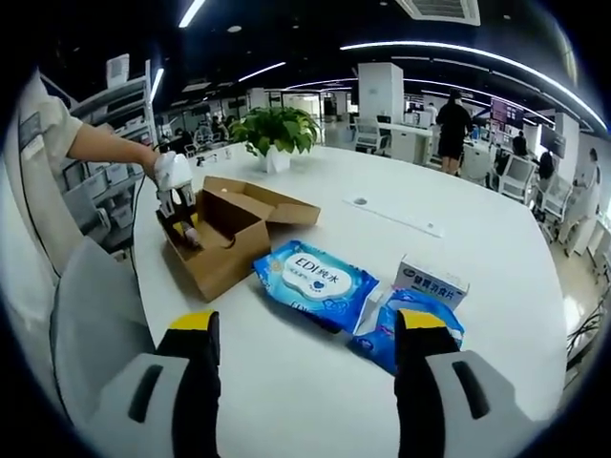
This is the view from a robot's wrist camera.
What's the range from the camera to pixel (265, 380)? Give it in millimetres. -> 189mm
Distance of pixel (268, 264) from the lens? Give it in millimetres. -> 311mm
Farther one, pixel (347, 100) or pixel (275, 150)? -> pixel (347, 100)
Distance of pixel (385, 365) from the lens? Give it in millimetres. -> 189mm
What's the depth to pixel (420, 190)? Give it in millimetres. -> 627mm
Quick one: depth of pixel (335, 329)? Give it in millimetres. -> 243mm
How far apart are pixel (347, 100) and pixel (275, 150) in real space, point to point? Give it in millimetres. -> 5684mm
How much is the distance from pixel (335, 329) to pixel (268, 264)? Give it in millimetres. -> 143mm
